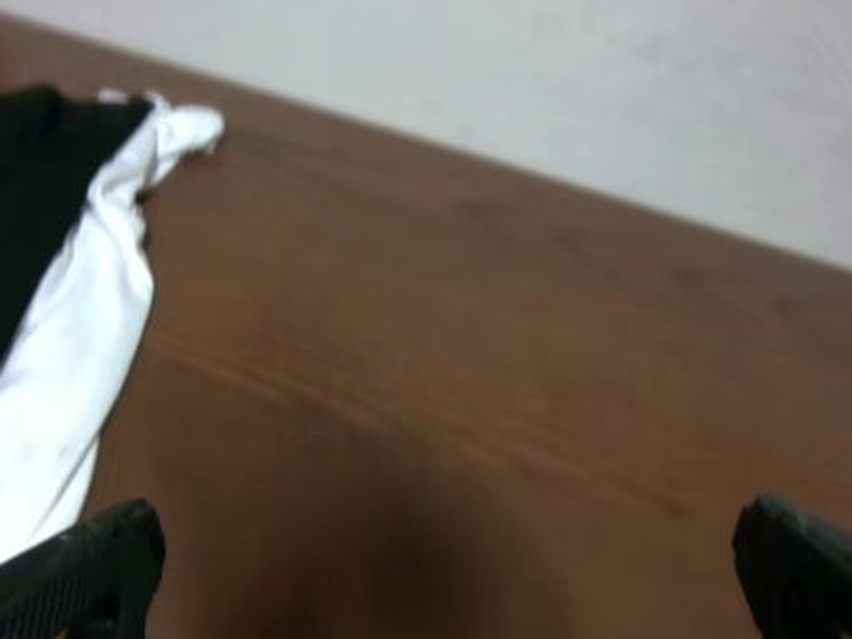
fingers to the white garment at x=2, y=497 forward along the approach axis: 5.3 in
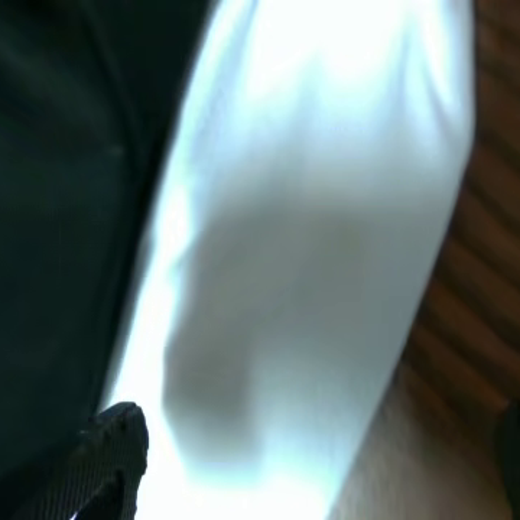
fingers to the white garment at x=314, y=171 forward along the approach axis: 1.2 in
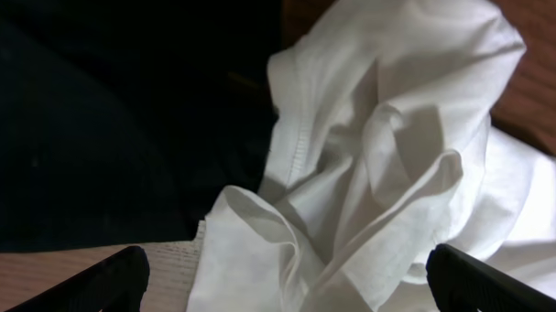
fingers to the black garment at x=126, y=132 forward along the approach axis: 2.3 in
